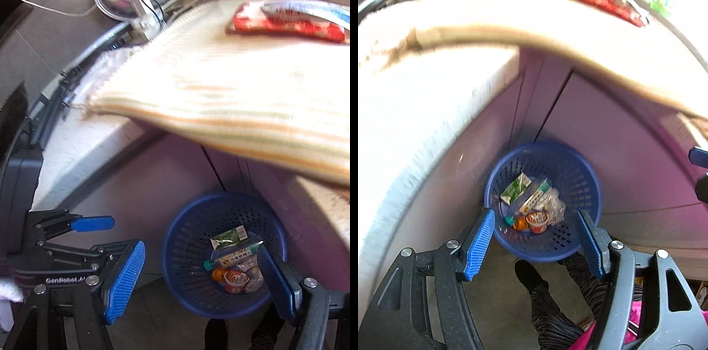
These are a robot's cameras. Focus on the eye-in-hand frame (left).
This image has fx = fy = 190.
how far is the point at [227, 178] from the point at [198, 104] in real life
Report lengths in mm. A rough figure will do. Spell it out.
two hundred eighty-two millimetres
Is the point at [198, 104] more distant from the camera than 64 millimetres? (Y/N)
Y
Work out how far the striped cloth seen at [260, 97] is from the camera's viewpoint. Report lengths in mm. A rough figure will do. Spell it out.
one hundred twenty-two millimetres
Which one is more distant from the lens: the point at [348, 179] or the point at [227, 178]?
the point at [227, 178]
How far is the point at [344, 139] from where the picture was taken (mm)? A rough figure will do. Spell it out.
seventy-six millimetres
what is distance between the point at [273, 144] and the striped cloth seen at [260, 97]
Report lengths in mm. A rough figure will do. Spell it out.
forty-two millimetres
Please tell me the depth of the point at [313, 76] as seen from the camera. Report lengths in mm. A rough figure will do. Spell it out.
one hundred six millimetres
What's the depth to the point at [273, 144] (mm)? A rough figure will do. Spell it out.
one hundred six millimetres
